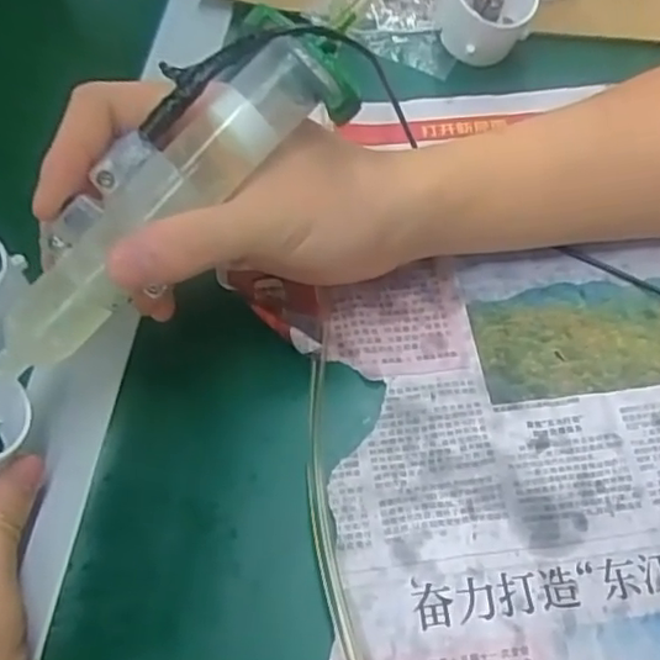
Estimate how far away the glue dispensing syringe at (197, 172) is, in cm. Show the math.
Endpoints: (7, 329), (348, 37)
True size ≈ 16.0 cm
Size in pixels = √((348 - 7)² + (329 - 37)²) = 449 px
Focal length ≈ 740 px
Depth = focal length · true size / size in pixels = 740 · 16.0 / 449 = 26.4 cm
